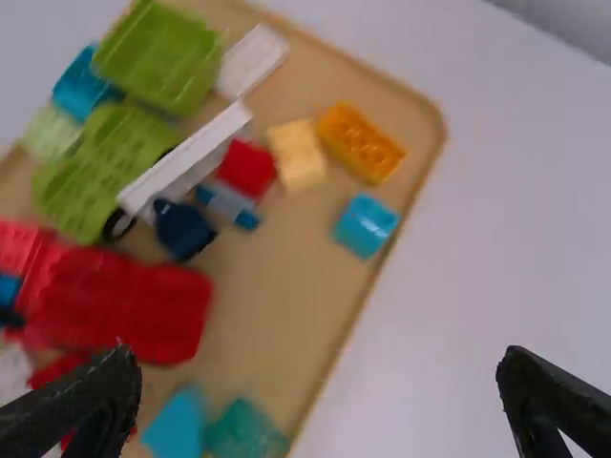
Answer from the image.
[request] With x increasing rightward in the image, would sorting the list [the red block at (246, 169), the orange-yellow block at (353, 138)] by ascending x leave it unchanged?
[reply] Yes
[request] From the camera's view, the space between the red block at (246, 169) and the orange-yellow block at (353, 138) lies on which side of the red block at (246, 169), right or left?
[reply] Right
